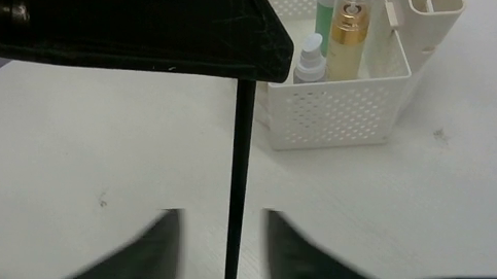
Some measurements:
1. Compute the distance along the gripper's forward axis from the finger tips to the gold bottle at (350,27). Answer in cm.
26.9 centimetres.
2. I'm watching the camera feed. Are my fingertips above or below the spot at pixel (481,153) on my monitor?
Below.
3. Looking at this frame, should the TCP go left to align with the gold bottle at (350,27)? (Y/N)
N.
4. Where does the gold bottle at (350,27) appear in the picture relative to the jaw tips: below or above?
Above.
